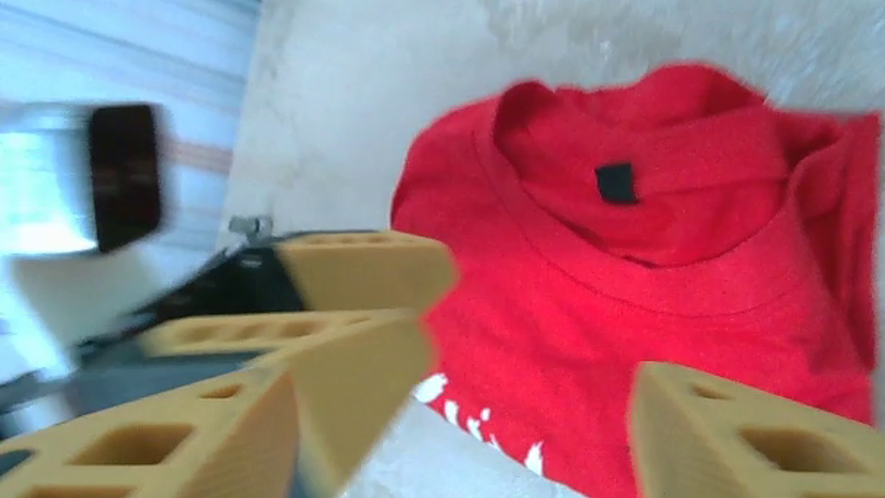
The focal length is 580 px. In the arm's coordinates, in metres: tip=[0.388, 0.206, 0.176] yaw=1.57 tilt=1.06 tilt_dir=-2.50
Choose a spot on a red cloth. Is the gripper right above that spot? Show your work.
Red cloth: pixel (735, 270)
Where the gripper would land: (786, 378)
Error right in the picture: about -0.007 m
Error up in the picture: about 0.034 m
Picture right, in the arm's axes = (cos(yaw), sin(yaw)) = (cos(1.57), sin(1.57)) = (0.001, 1.000)
Picture up, in the arm's axes = (-sin(yaw), cos(yaw)) = (-1.000, 0.001)
Move = error right * picture right + error up * picture up = -0.007 * (0.001, 1.000) + 0.034 * (-1.000, 0.001) = (-0.034, -0.007) m
Target = tip + move = (0.388, 0.206) + (-0.034, -0.007) = (0.354, 0.199) m
Distance to move = sqrt((-0.034)^2 + (-0.007)^2) = 0.035 m
Lined up (within 0.02 m)? 0.035 >= 0.02, so no
